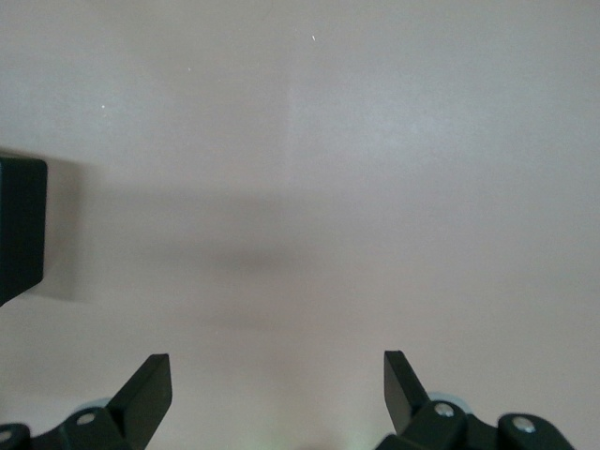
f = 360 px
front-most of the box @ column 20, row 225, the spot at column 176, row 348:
box @ column 20, row 225
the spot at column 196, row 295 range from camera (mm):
631
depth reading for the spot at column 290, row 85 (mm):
553
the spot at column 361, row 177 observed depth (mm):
573
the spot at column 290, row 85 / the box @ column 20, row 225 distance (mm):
470
